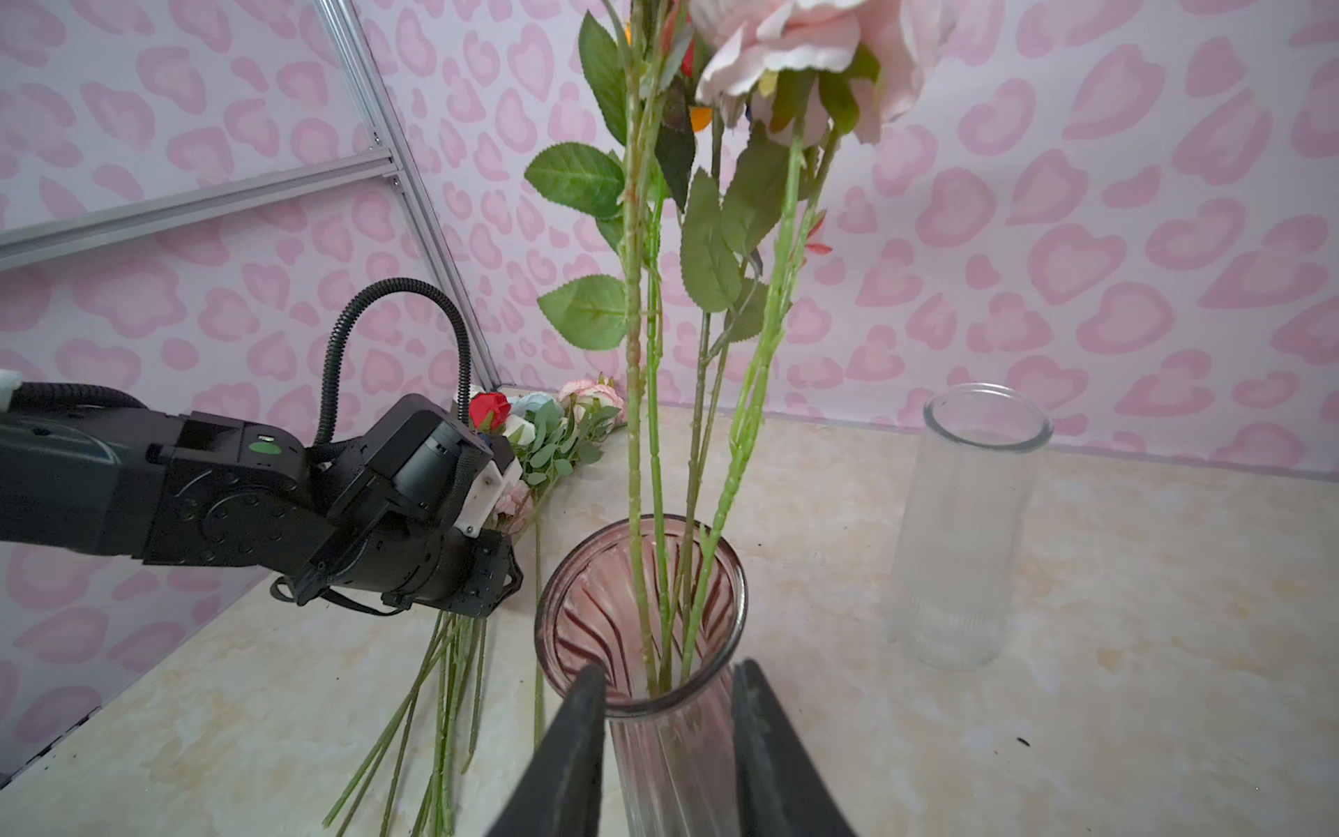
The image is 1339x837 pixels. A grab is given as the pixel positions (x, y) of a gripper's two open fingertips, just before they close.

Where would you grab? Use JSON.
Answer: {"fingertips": [[902, 443], [1063, 476]]}

